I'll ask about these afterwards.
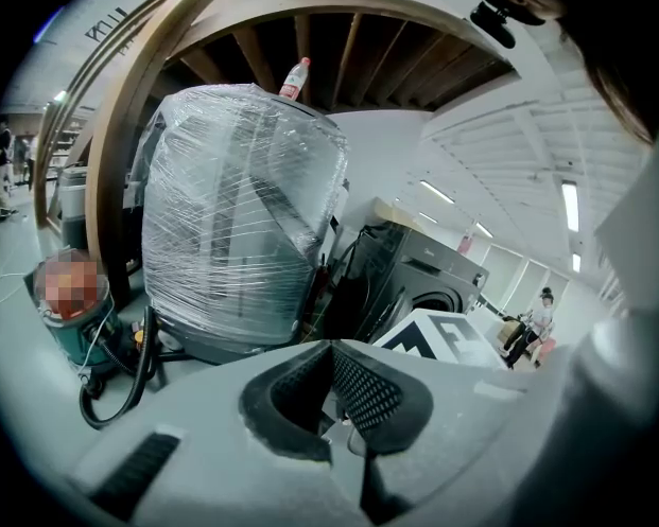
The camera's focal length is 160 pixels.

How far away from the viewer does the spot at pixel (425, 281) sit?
56.7 centimeters.

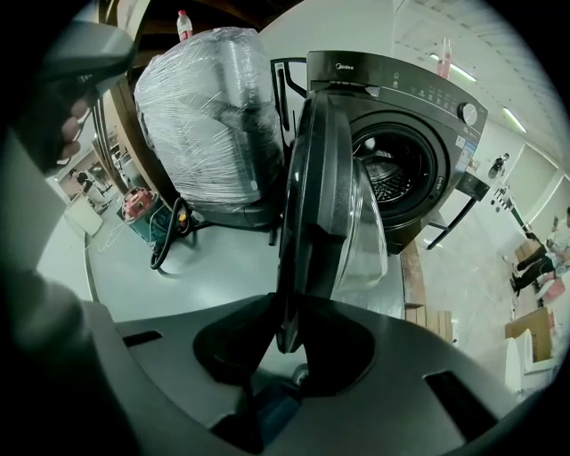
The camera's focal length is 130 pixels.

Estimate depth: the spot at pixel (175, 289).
68.2 centimeters.

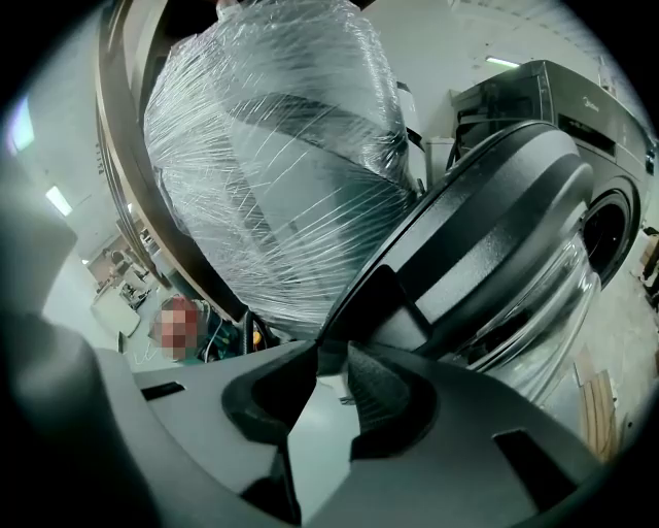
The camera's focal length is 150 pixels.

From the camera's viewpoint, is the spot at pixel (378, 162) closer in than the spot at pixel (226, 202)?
Yep.

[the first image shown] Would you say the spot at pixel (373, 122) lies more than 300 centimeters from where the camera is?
Nope.

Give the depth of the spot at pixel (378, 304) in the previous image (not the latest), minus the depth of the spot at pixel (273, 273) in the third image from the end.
9.1 centimeters.

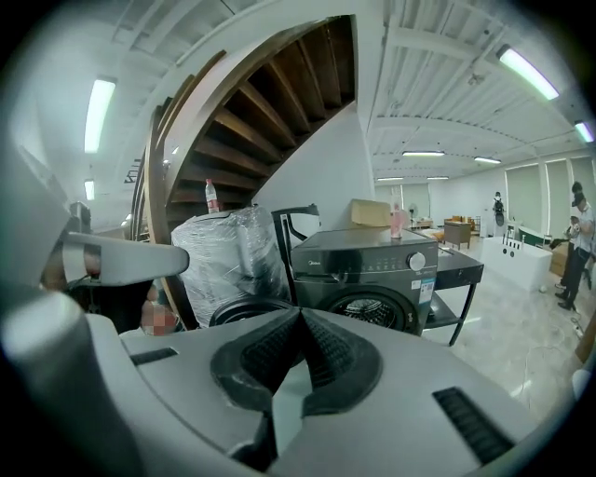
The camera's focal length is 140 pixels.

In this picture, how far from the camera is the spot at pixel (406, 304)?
46.2 centimeters.

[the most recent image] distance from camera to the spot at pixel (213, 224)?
69.2 centimeters.

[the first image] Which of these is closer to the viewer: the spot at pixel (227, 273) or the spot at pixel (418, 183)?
The spot at pixel (227, 273).

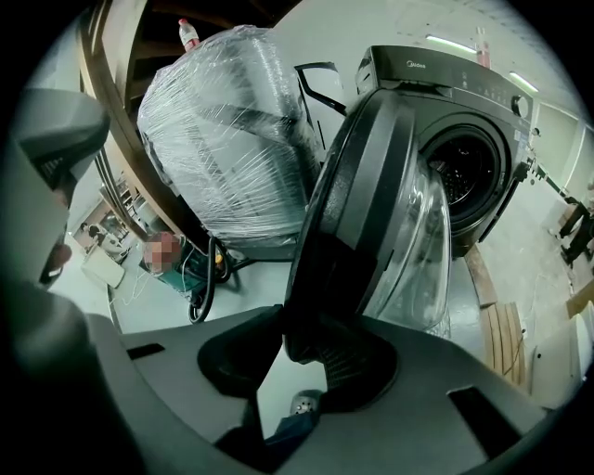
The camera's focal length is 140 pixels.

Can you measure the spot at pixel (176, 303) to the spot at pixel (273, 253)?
88.2 centimeters.

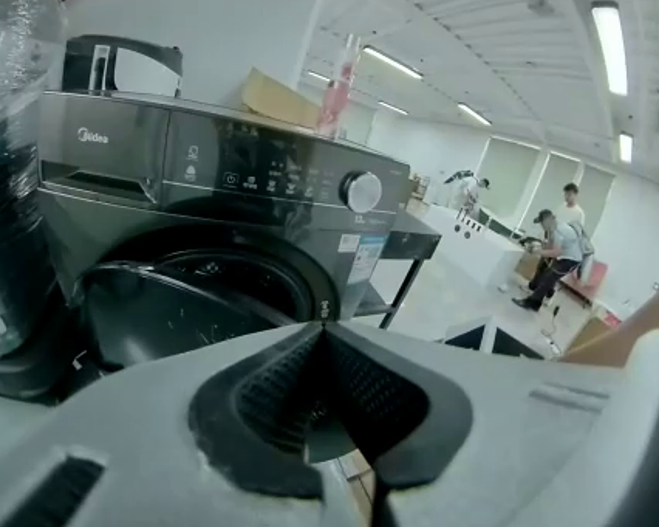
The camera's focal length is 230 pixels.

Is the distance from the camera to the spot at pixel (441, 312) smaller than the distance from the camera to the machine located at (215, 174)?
Nope.

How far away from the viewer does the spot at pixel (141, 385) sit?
6.1 centimeters.

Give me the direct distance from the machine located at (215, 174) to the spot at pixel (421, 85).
527.9 centimeters.

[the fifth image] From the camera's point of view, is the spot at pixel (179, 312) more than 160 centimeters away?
Nope.

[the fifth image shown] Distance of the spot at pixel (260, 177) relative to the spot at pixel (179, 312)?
109.1 centimeters.

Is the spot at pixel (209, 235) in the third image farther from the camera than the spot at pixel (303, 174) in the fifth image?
Nope.

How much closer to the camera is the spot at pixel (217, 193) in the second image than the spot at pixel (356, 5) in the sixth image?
110.4 centimeters.

